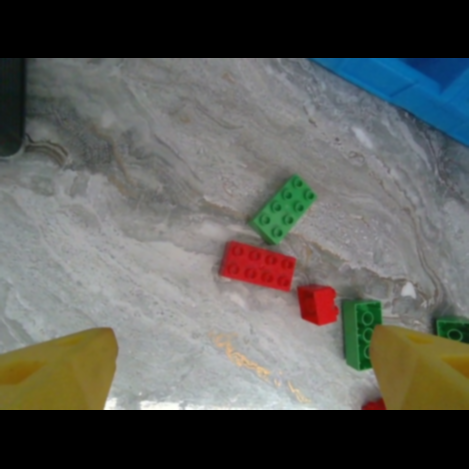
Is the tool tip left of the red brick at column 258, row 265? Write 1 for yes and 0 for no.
1

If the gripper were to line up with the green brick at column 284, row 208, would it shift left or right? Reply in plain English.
Right, no doubt.

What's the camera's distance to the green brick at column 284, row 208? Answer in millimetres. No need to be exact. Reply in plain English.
264 mm or so.

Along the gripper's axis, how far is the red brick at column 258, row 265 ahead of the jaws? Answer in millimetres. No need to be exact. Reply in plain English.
149 mm in the pointing direction.

